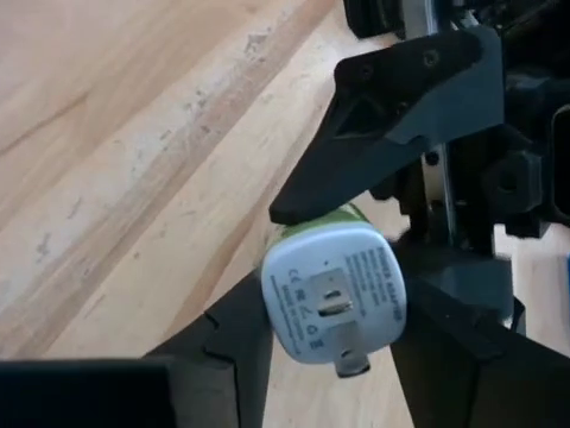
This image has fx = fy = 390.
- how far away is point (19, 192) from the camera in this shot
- 17.6 cm
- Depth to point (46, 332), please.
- 16.2 cm
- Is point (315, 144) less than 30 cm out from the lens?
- yes
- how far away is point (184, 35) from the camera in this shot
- 27.0 cm
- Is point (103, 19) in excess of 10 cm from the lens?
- yes
